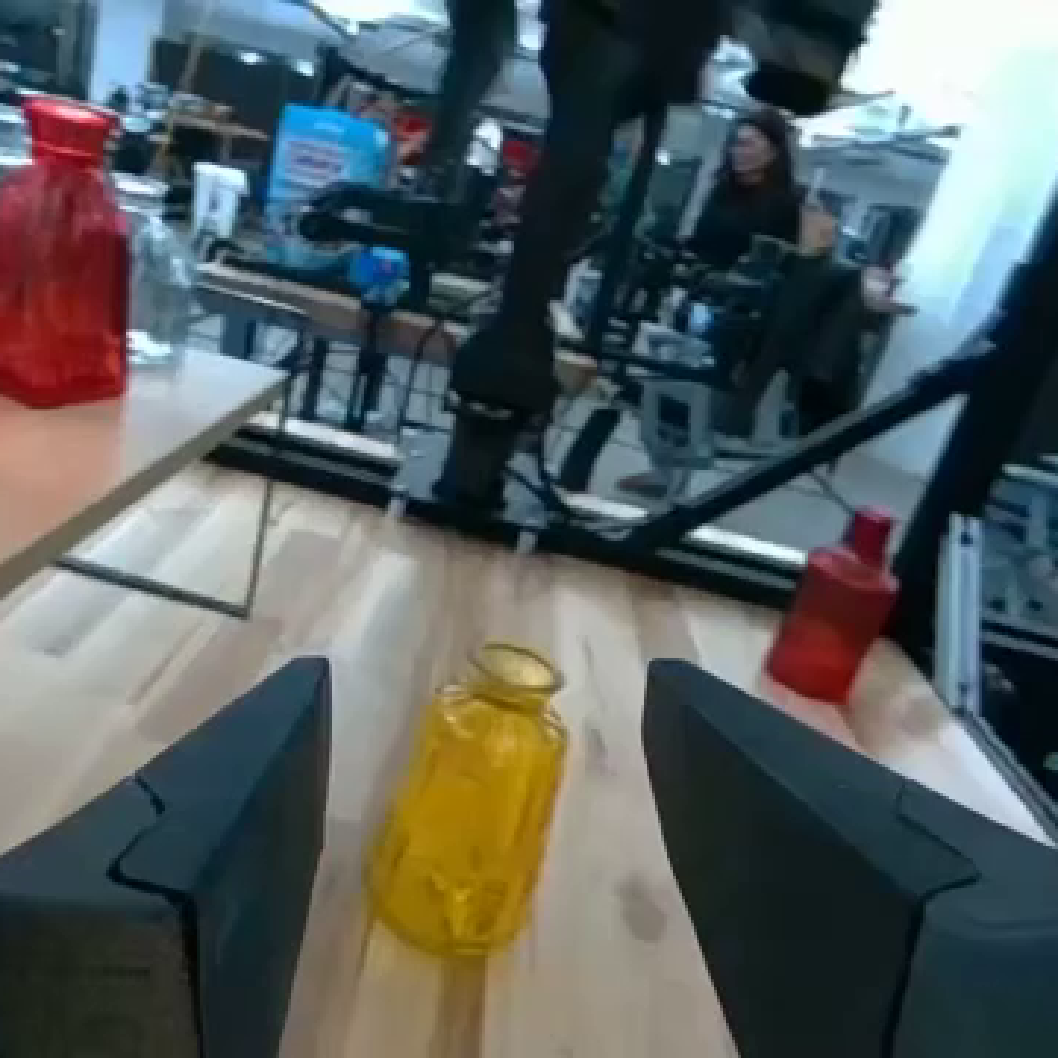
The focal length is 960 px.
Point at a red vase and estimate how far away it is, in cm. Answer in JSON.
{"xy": [45, 357], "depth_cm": 36.5}
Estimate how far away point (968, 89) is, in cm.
404.6
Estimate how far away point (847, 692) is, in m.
0.637
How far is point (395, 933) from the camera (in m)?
0.355
